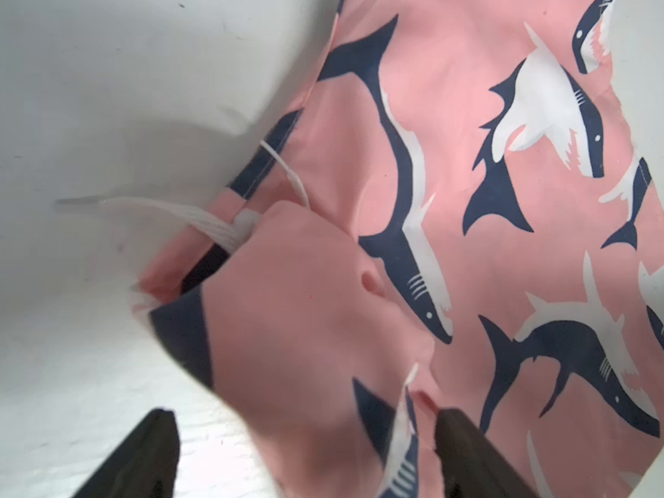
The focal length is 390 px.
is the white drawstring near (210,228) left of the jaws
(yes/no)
Yes.
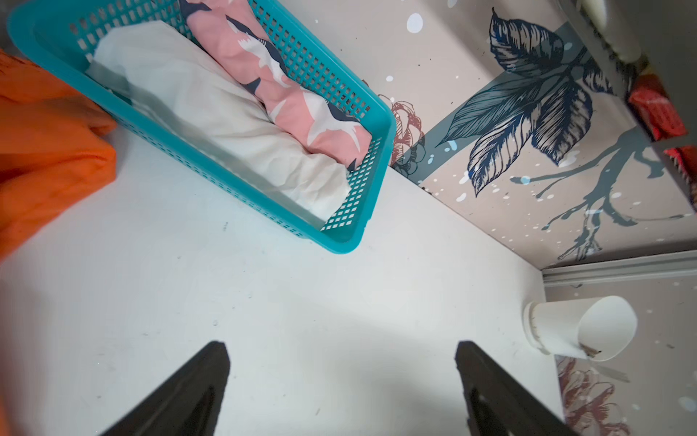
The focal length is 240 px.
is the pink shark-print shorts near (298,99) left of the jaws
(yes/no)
Yes.
